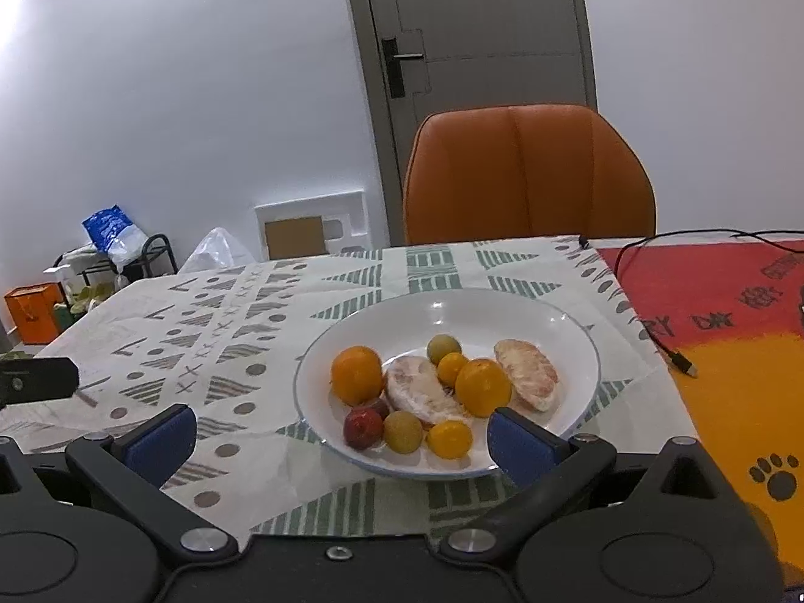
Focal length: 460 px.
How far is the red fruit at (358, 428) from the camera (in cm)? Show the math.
Real span: about 2.4 cm
Opposite edges: (343, 428), (383, 428)
Span in the image = 383 - 343 = 40 px
Depth = focal length * real span / span in the image = 460 * 2.4 / 40 = 27.6 cm
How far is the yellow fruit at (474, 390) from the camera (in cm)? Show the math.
Real span: about 3.5 cm
Opposite edges: (458, 401), (504, 372)
Span in the image = sqrt((504 - 458)^2 + (401 - 372)^2) = 54 px
Depth = focal length * real span / span in the image = 460 * 3.5 / 54 = 29.8 cm
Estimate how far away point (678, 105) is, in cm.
88.0
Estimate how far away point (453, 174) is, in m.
0.755
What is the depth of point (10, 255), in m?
2.251
